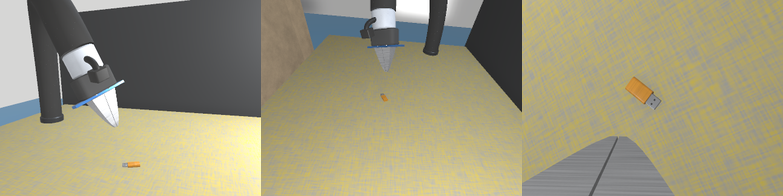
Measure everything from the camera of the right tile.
- distance from camera to the plug @ column 642, row 93: 20.3 centimetres
- point column 674, row 93 / the plug @ column 642, row 93 distance: 3.3 centimetres
- distance camera to point column 718, row 125: 18.9 centimetres
- distant one of point column 681, row 113, point column 560, row 111: Point column 560, row 111
- depth reading for point column 674, row 93: 20.1 centimetres
- sensor-to-point column 714, row 71 distance: 19.1 centimetres
- depth at point column 641, row 101: 20.4 centimetres
